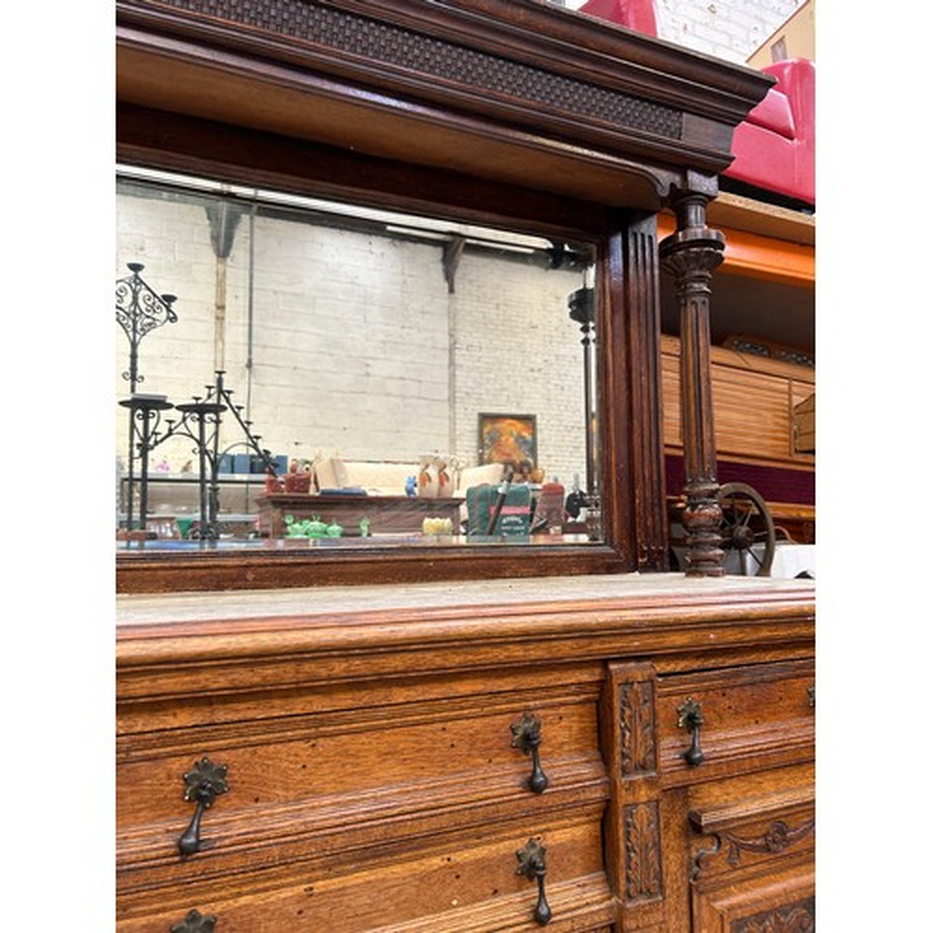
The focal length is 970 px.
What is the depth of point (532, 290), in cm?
155.7
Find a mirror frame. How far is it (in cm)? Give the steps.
Location: (612, 364)
Endpoints: (124, 107), (665, 543)
Apparent span = √((665 − 124)² + (543 − 107)²) = 695 px
Real span ≈ 110.0 cm
Depth = focal length × real span ÷ apparent span = 970 × 110.0 ÷ 695 = 153.5 cm
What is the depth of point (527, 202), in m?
1.54
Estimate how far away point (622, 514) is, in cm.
156.1
